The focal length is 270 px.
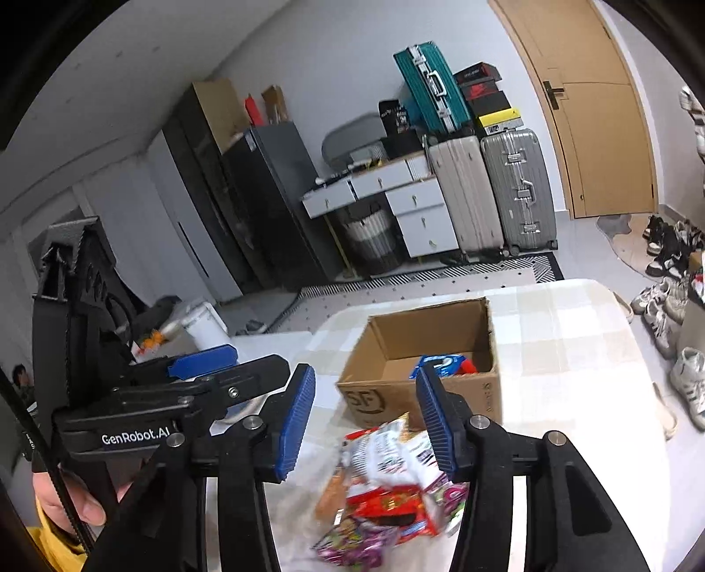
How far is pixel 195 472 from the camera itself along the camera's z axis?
6.0cm

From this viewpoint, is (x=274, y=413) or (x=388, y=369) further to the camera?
(x=388, y=369)

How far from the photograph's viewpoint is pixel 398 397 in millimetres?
314

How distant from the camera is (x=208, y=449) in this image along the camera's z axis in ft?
0.214

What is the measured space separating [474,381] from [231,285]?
3510 mm

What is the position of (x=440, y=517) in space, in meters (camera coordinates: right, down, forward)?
(0.087, 0.241, 0.226)

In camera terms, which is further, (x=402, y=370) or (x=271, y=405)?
(x=402, y=370)

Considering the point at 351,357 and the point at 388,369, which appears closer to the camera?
the point at 351,357

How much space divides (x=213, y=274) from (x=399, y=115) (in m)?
3.052

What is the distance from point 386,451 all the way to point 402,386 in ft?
0.258

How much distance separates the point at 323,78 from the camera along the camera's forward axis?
1759mm

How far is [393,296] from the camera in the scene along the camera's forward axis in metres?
1.781

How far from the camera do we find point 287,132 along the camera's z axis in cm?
206.4

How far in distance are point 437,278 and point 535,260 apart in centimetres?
66.5

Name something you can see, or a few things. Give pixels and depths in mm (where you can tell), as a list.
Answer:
- blue cookie pack (436, 365)
- open cardboard box (476, 396): 272 mm

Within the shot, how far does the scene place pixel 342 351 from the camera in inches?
23.55

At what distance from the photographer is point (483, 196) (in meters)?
1.485

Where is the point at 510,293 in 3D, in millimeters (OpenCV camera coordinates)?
(321, -23, 528)
